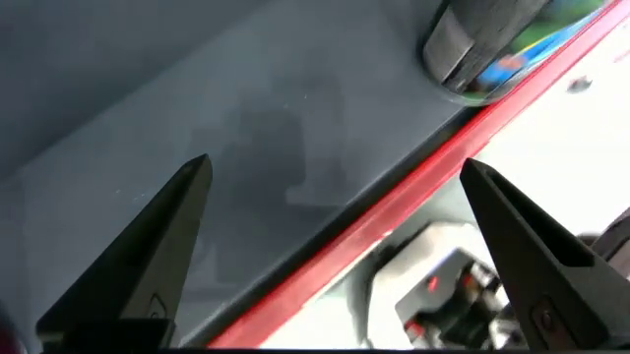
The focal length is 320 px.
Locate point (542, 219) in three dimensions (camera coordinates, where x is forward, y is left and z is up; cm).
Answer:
(9.5, -6.8, -1.1)

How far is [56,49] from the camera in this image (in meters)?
0.202

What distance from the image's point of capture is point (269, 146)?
19.0cm

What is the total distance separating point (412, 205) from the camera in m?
0.204

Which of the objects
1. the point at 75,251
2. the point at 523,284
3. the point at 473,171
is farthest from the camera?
the point at 75,251

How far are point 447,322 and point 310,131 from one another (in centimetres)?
92.4

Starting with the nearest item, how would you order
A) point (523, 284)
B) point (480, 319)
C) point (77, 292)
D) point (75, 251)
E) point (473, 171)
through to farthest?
1. point (77, 292)
2. point (523, 284)
3. point (473, 171)
4. point (75, 251)
5. point (480, 319)

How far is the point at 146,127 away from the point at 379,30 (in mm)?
158

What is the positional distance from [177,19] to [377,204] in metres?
0.174

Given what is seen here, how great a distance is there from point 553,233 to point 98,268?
4.74 inches

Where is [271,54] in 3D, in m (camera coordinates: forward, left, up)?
(0.204, 0.026, 0.081)

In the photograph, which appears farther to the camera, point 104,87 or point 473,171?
point 104,87

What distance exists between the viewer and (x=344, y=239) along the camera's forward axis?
0.182 meters

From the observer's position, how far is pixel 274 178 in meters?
0.185

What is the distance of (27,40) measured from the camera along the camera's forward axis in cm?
20.3

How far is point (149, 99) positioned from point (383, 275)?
82.2 centimetres

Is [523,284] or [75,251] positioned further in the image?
[75,251]

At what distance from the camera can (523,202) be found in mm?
102

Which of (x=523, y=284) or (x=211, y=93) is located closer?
(x=523, y=284)

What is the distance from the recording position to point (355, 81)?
0.200m

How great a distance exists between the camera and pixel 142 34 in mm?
206

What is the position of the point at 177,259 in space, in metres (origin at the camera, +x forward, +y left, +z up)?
(0.094, 0.039, -0.022)

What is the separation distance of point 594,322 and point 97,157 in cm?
22.4
